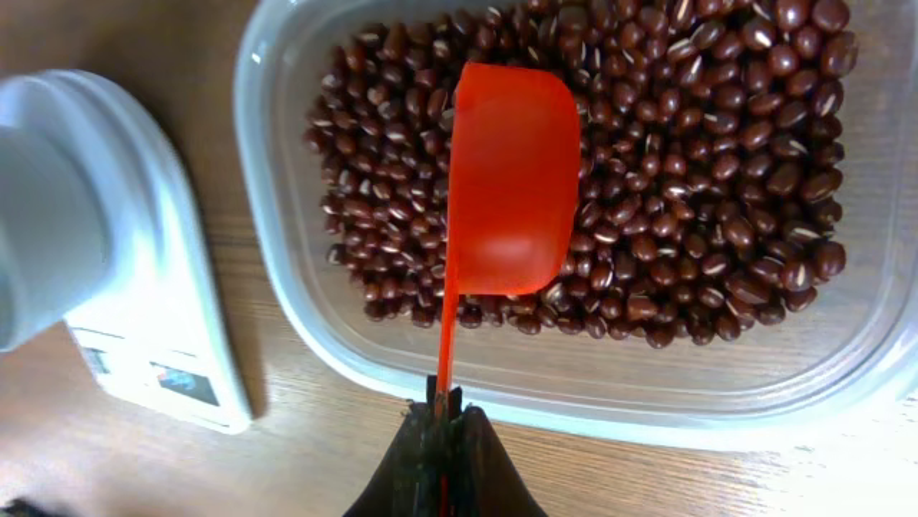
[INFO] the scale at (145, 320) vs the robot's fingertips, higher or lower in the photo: Higher.
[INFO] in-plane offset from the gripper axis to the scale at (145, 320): 19.2 cm to the left / 8.2 cm down.
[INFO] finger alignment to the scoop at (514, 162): 1.3 cm to the right / 4.8 cm up.
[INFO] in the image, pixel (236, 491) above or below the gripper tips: Below.
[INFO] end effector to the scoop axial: 2.7 cm.
